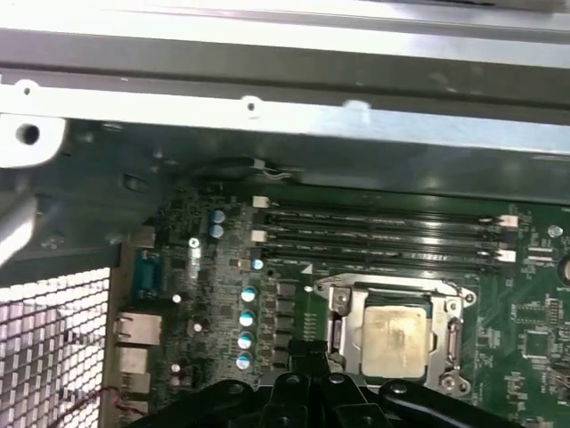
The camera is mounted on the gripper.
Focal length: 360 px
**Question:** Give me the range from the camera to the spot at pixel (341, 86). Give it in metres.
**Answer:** Roughly 0.076 m.

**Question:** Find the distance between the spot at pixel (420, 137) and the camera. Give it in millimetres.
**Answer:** Around 76 mm.

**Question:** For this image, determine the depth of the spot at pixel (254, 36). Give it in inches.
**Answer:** The depth is 10.0 in.

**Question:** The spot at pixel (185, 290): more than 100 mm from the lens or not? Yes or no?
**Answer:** yes

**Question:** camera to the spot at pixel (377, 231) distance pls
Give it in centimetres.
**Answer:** Its depth is about 22.2 cm.

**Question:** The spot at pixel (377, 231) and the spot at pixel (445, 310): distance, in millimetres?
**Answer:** About 63 mm.

